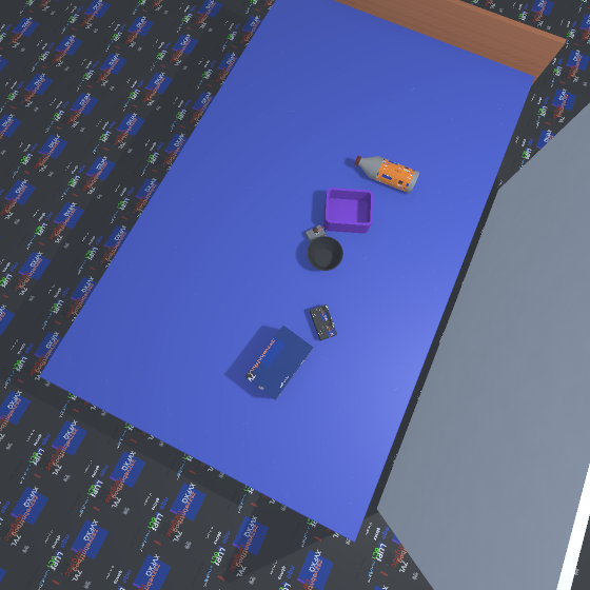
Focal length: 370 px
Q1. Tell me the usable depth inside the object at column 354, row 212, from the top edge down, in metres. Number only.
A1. 0.050

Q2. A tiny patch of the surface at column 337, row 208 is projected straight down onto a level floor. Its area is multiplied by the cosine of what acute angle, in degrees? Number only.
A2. 0

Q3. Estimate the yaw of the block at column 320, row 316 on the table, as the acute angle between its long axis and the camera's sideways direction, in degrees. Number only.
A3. 71

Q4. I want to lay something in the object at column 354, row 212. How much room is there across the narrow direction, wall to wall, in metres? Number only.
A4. 0.097

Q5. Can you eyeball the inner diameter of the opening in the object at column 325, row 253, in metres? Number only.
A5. 0.099

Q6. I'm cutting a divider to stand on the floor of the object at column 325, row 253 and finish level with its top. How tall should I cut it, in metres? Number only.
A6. 0.039

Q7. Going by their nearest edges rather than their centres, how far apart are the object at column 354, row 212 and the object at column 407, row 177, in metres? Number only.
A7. 0.061

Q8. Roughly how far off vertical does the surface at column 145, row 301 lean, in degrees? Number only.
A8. 90

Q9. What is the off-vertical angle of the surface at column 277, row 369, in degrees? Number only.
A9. 90

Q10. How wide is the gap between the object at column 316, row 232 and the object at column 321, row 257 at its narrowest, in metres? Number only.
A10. 0.016

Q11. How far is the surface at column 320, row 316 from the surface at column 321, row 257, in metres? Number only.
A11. 0.179

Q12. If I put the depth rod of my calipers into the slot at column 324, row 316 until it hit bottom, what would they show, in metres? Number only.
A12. 0.006

